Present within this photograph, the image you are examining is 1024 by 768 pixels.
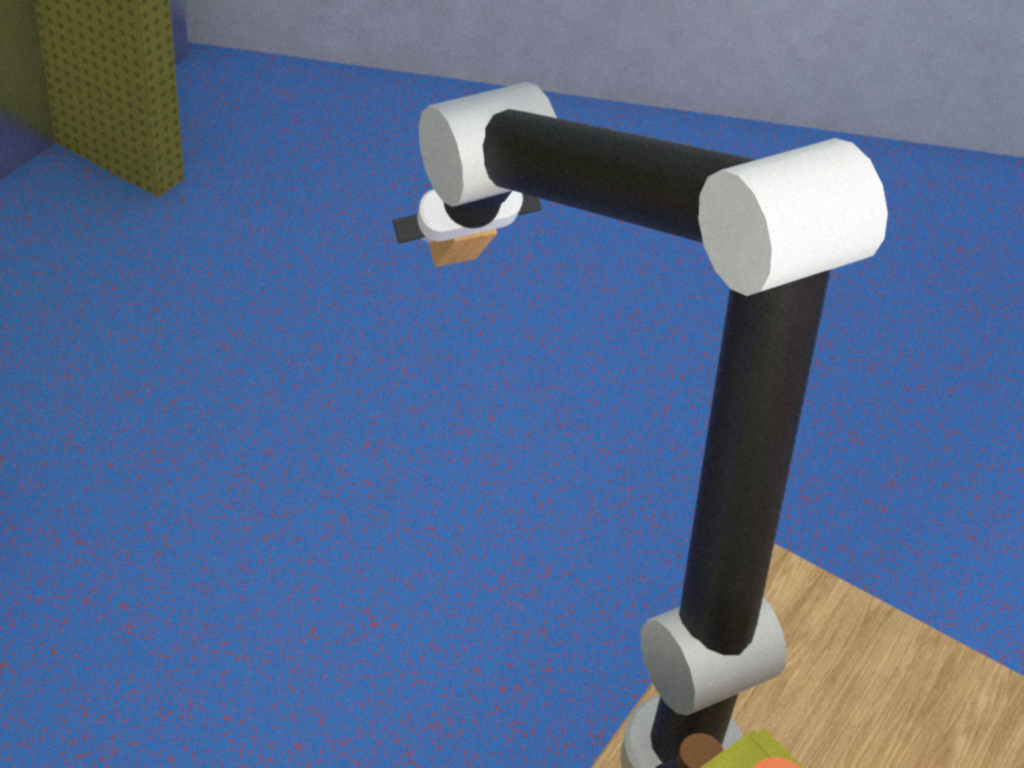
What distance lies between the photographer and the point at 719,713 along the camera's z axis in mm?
1213

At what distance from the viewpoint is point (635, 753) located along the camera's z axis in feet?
4.189

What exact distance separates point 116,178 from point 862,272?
58.86 inches

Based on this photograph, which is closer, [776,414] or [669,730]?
[776,414]

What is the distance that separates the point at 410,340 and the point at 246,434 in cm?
37.1

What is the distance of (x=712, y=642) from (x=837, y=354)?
1.941 m

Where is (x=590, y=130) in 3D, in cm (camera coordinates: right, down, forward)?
(5.2, -16.9, 107.2)

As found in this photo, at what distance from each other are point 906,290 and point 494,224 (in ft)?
6.537

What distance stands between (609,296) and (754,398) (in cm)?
209.0

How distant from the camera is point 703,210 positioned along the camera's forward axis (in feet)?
3.117

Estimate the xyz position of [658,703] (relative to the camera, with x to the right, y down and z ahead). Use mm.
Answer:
(114, 250, 1258)

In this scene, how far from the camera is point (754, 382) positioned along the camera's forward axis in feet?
3.250

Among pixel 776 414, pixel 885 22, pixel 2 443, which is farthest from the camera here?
pixel 885 22

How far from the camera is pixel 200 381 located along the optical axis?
283.9 cm

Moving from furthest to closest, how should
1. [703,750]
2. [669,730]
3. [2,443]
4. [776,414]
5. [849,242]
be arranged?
[2,443], [669,730], [703,750], [776,414], [849,242]

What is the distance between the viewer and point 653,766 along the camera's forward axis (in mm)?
1270

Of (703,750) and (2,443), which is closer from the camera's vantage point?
(703,750)

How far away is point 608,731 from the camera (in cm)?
240.6

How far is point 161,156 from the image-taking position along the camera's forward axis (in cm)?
311.9

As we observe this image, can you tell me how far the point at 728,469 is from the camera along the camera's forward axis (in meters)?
1.045

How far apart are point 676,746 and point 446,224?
454 millimetres

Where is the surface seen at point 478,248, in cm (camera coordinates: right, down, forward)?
(-2.9, -11.9, 141.5)
